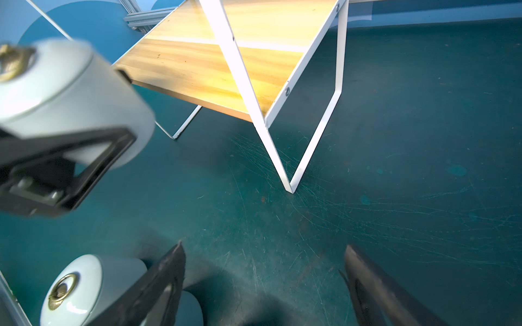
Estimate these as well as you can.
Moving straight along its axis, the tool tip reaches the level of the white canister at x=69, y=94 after 6 centimeters.
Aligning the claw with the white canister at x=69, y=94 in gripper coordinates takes 13 centimeters to the left and 7 centimeters up.
